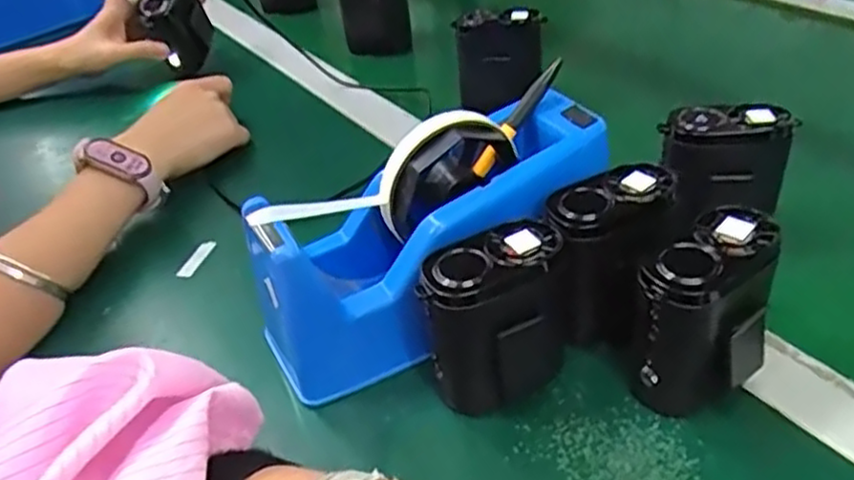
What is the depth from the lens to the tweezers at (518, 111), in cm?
39.7
